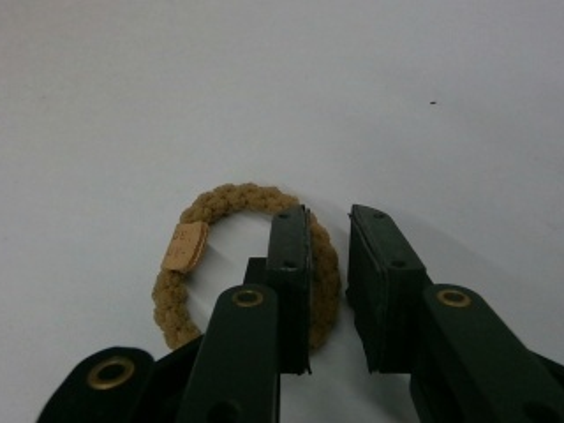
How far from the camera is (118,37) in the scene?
0.554 ft

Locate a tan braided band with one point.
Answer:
(237,252)

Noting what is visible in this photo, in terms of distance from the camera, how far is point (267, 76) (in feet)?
0.490

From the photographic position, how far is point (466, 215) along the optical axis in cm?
11.7

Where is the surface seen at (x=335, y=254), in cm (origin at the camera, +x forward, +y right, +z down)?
(9.8, 1.4, 1.1)

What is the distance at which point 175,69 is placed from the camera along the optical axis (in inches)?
6.17

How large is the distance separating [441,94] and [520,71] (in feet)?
0.102

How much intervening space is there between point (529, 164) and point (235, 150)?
0.099 meters

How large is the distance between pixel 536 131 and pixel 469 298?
0.089m

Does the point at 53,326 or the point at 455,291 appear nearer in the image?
the point at 455,291

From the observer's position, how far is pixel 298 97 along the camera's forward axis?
143 millimetres

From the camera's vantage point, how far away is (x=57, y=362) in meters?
0.115

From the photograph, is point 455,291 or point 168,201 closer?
point 455,291

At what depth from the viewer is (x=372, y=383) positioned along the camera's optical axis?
0.339 feet

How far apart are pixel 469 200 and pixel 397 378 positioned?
2.31 inches

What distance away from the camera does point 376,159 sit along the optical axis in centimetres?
12.9

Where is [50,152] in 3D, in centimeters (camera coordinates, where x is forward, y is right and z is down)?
(14.8, -8.8, -2.2)
